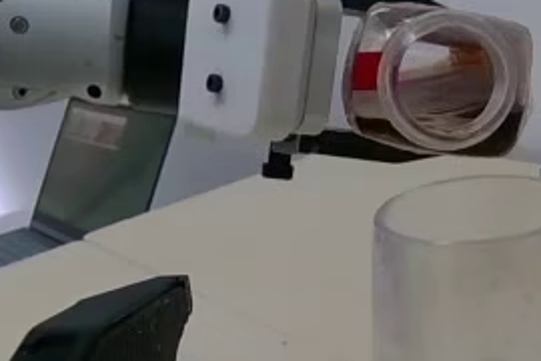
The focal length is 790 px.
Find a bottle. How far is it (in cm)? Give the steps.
Pixel: (435, 81)
Endpoints: (346, 66), (528, 96)
Size in pixels = √((528 - 346)² + (96 - 66)²) = 184 px
Real size ≈ 6.0 cm
Distance from the camera = focal length × real size / size in pixels = 790 × 6.0 / 184 = 25.8 cm
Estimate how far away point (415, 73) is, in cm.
25.2
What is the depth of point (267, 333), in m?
0.539
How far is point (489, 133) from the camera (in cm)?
25.8
